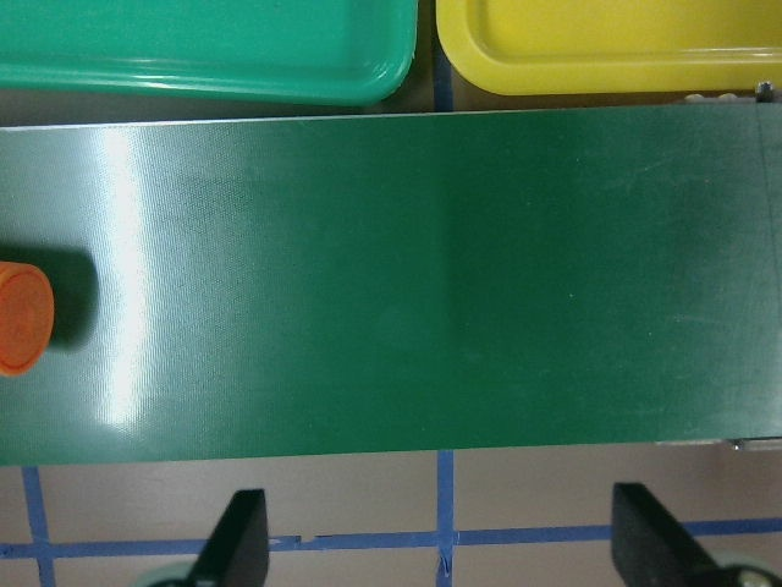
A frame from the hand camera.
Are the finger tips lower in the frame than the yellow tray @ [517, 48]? yes
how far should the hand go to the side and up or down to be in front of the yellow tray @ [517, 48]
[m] right by 0.052 m, then up by 0.169 m
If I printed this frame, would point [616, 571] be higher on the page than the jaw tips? no
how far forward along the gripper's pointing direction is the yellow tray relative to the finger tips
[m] 0.155 m
